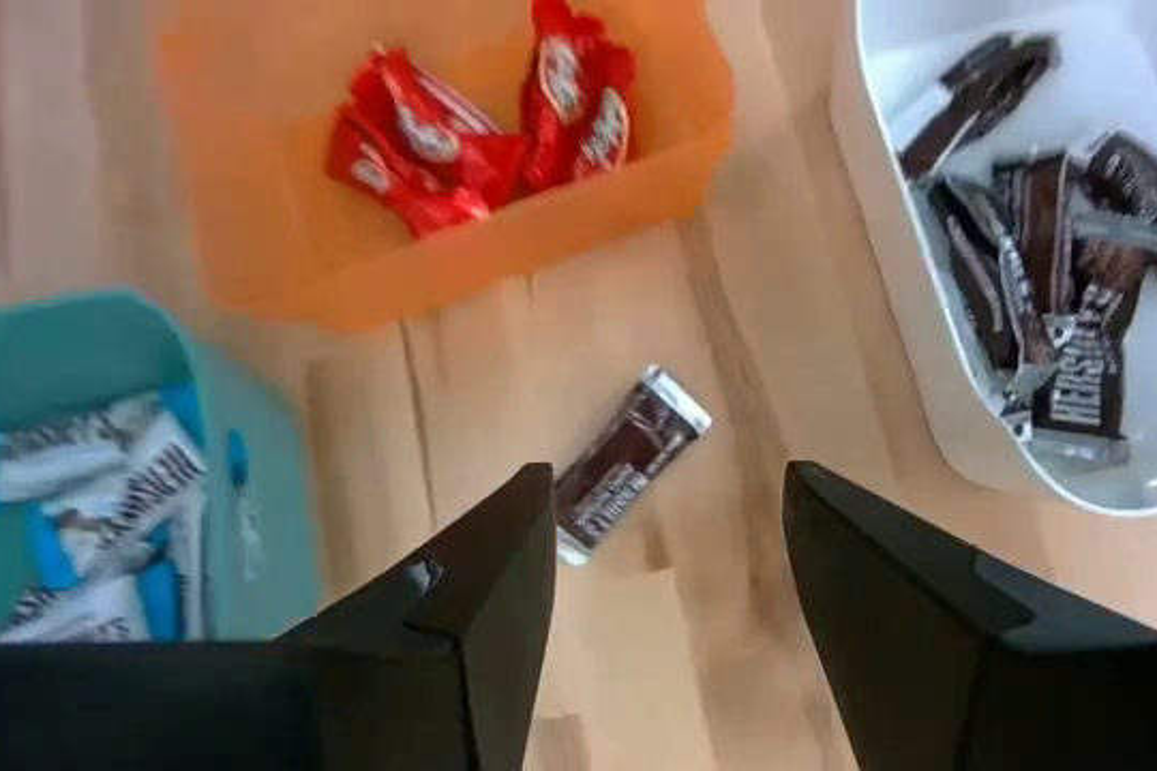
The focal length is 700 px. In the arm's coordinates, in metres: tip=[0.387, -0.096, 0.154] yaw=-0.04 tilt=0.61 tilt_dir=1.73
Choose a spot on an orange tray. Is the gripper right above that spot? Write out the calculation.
Orange tray: pixel (309, 253)
Going straight down, the gripper lands at: (708, 529)
Offset right in the image ≈ -0.164 m
Offset up in the image ≈ 0.112 m
Image right, in the arm's axes = (cos(yaw), sin(yaw)) = (cos(-0.04), sin(-0.04)) = (0.999, -0.040)
Image up, in the arm's axes = (-sin(yaw), cos(yaw)) = (0.040, 0.999)
Move = offset right * image right + offset up * image up = -0.164 * (0.999, -0.040) + 0.112 * (0.040, 0.999) = (-0.159, 0.118) m
New position = tip + move = (0.387, -0.096) + (-0.159, 0.118) = (0.228, 0.022) m
Distance to move = sqrt((-0.159)^2 + 0.118^2) = 0.198 m
Lined up (within 0.02 m)? 0.198 >= 0.02, so no
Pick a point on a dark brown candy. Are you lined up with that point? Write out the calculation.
Dark brown candy: pixel (1136, 185)
Going straight down, the gripper lands at: (708, 529)
Offset right in the image ≈ 0.153 m
Offset up in the image ≈ 0.117 m
Image right, in the arm's axes = (cos(yaw), sin(yaw)) = (cos(-0.04), sin(-0.04)) = (0.999, -0.040)
Image up, in the arm's axes = (-sin(yaw), cos(yaw)) = (0.040, 0.999)
Move = offset right * image right + offset up * image up = 0.153 * (0.999, -0.040) + 0.117 * (0.040, 0.999) = (0.158, 0.111) m
New position = tip + move = (0.387, -0.096) + (0.158, 0.111) = (0.545, 0.015) m
Distance to move = sqrt(0.158^2 + 0.111^2) = 0.193 m
Lined up (within 0.02 m)? 0.193 >= 0.02, so no
